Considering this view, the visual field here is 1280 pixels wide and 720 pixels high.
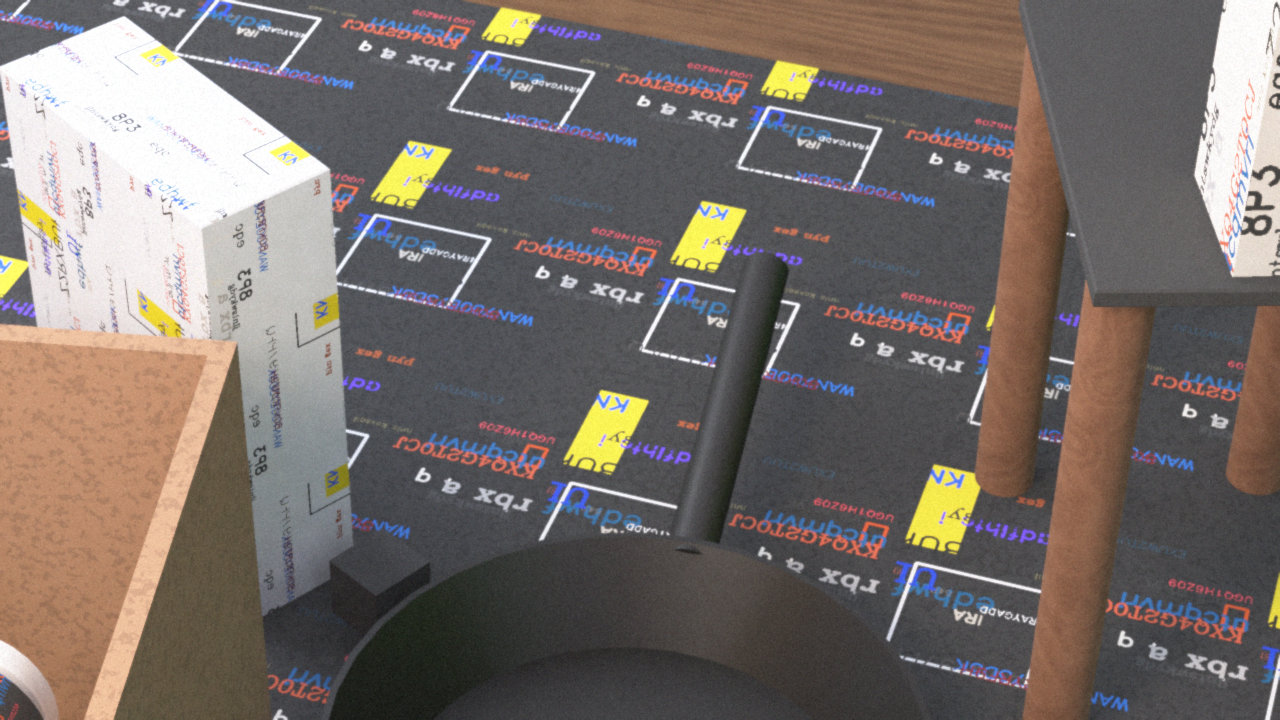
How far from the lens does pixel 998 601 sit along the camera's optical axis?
1246 mm

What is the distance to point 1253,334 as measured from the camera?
1.261m

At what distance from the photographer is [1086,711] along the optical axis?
3.832 ft

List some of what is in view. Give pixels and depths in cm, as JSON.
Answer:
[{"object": "block", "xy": [375, 578], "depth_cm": 120.6}]

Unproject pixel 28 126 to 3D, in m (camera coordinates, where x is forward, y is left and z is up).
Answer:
(1.176, 0.250, 0.095)

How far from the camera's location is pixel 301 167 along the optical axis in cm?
112.1

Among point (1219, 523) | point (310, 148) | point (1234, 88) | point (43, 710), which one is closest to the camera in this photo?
point (43, 710)

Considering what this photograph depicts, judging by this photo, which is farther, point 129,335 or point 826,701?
point 826,701

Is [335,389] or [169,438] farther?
[335,389]

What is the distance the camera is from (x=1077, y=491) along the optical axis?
3.574 feet

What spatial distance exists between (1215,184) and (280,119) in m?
0.626

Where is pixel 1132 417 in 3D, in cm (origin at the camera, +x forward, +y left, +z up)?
(106.8, -18.3, -2.1)

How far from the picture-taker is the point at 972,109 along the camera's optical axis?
154.1 cm

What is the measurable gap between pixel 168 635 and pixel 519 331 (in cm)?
46.0

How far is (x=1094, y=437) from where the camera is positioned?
1071 mm

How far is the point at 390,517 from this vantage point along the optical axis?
1281 millimetres

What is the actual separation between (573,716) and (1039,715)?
19.0cm

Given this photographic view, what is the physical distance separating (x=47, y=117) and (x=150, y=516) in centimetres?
18.7
